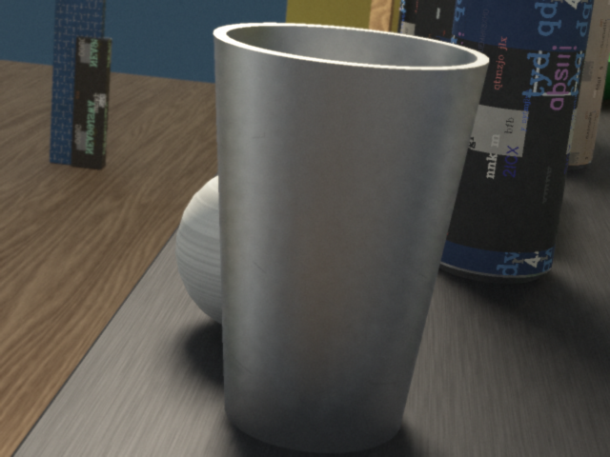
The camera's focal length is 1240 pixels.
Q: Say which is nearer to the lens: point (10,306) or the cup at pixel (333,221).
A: The cup at pixel (333,221)
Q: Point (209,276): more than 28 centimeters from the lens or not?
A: Yes
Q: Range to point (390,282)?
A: 32.1 centimeters
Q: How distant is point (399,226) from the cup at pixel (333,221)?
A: 1.8 centimeters
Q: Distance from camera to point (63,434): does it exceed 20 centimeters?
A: Yes
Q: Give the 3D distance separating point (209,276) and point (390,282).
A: 8.8 centimeters
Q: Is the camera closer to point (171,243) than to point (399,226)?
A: No
